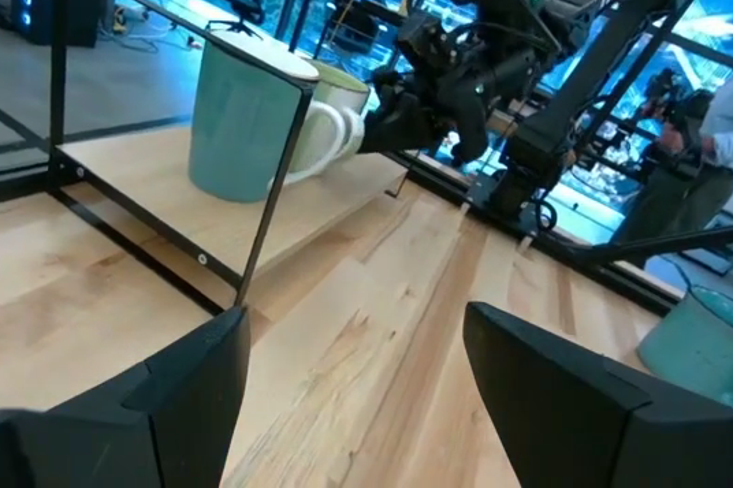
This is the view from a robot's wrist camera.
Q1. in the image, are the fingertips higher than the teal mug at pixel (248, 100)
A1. no

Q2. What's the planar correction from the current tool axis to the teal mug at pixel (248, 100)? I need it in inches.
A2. left: 2.4 in and up: 1.8 in

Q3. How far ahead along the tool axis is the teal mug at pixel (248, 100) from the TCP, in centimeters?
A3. approximately 24.7 cm

